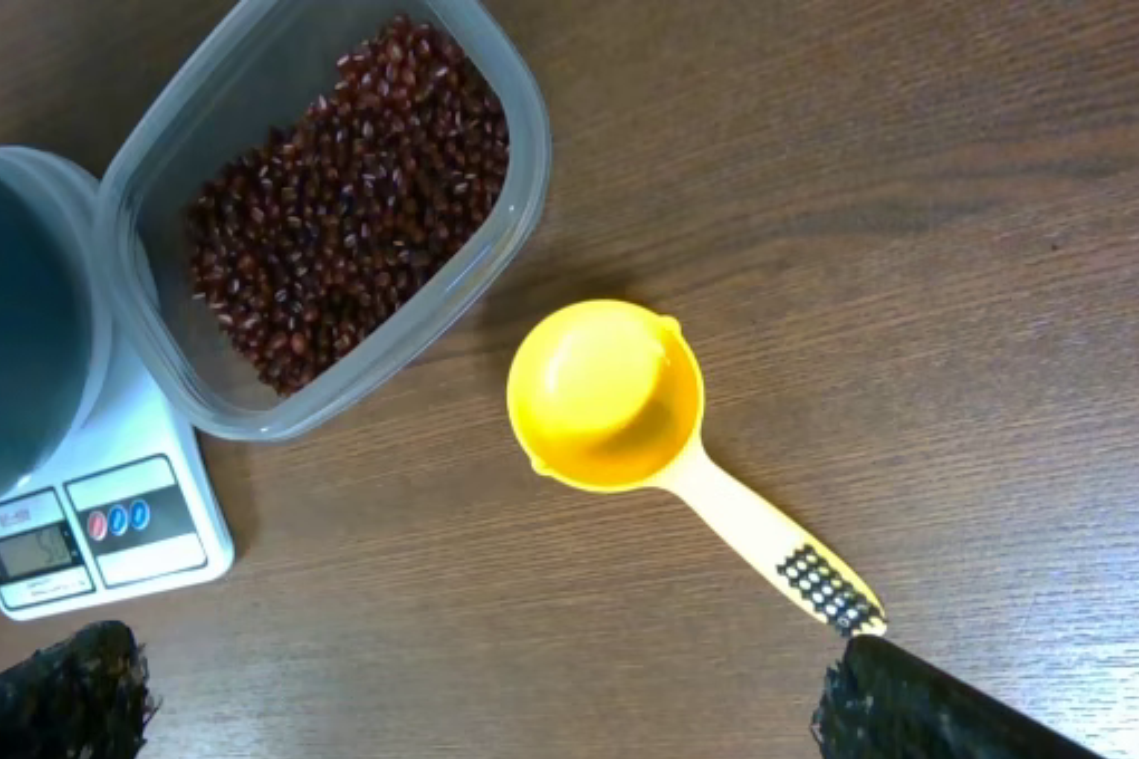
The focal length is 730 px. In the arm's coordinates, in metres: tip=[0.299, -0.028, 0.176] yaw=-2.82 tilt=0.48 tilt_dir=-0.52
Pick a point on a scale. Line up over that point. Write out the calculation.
Scale: at (101, 534)
Where the gripper would land: (650, 474)
Gap right in the picture ~ -0.258 m
Gap up in the picture ~ -0.049 m
Picture right, in the arm's axes = (cos(yaw), sin(yaw)) = (cos(-2.82), sin(-2.82)) = (-0.949, -0.316)
Picture up, in the arm's axes = (-sin(yaw), cos(yaw)) = (0.316, -0.949)
Move = gap right * picture right + gap up * picture up = -0.258 * (-0.949, -0.316) + (-0.049) * (0.316, -0.949) = (0.229, 0.128) m
New position = tip + move = (0.299, -0.028) + (0.229, 0.128) = (0.528, 0.100) m
Distance to move = sqrt(0.229**2 + 0.128**2) = 0.262 m
Lined up to begin with (within 0.02 m)? 0.262 >= 0.02, so no
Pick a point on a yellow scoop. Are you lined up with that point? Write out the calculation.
Yellow scoop: at (606, 382)
Where the gripper would land: (650, 474)
Gap right in the picture ~ -0.018 m
Gap up in the picture ~ 0.029 m
Picture right, in the arm's axes = (cos(yaw), sin(yaw)) = (cos(-2.82), sin(-2.82)) = (-0.949, -0.316)
Picture up, in the arm's axes = (-sin(yaw), cos(yaw)) = (0.316, -0.949)
Move = gap right * picture right + gap up * picture up = -0.018 * (-0.949, -0.316) + 0.029 * (0.316, -0.949) = (0.026, -0.022) m
New position = tip + move = (0.299, -0.028) + (0.026, -0.022) = (0.325, -0.050) m
Distance to move = sqrt(0.026**2 + (-0.022)**2) = 0.034 m
Lined up (within 0.02 m)? 0.034 >= 0.02, so no
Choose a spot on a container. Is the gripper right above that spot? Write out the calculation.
Container: at (260, 70)
Where the gripper would land: (650, 474)
Gap right in the picture ~ -0.127 m
Gap up in the picture ~ 0.133 m
Picture right, in the arm's axes = (cos(yaw), sin(yaw)) = (cos(-2.82), sin(-2.82)) = (-0.949, -0.316)
Picture up, in the arm's axes = (-sin(yaw), cos(yaw)) = (0.316, -0.949)
Move = gap right * picture right + gap up * picture up = -0.127 * (-0.949, -0.316) + 0.133 * (0.316, -0.949) = (0.163, -0.086) m
New position = tip + move = (0.299, -0.028) + (0.163, -0.086) = (0.462, -0.114) m
Distance to move = sqrt(0.163**2 + (-0.086)**2) = 0.184 m
Lined up (within 0.02 m)? 0.184 >= 0.02, so no
